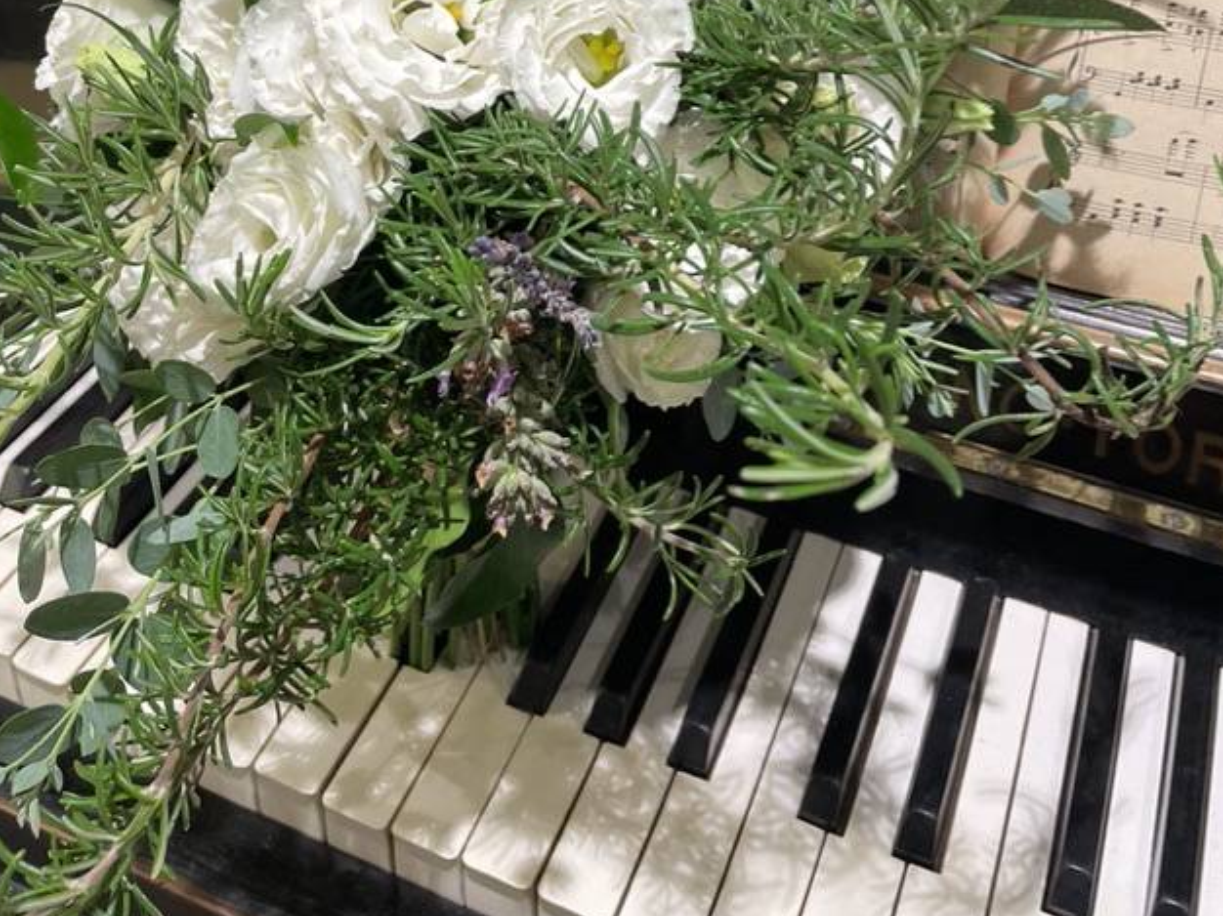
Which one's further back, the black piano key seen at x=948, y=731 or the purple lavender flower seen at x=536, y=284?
black piano key
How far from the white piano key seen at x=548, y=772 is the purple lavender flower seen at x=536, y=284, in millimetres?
217
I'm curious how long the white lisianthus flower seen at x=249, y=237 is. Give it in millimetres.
68
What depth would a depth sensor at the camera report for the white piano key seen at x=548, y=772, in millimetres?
668
